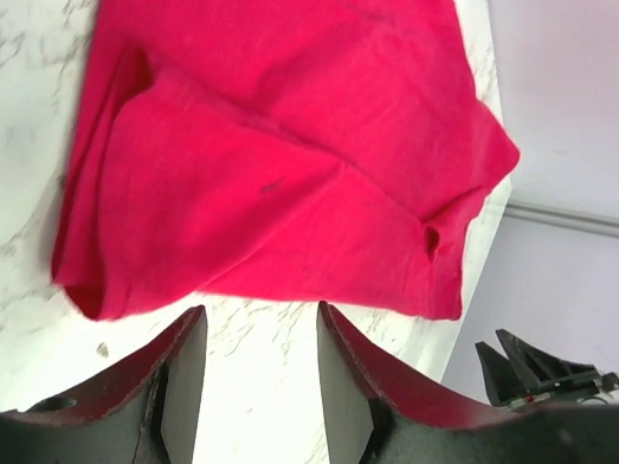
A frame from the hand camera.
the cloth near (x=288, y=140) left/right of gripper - Right
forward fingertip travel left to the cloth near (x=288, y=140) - 0.167 meters
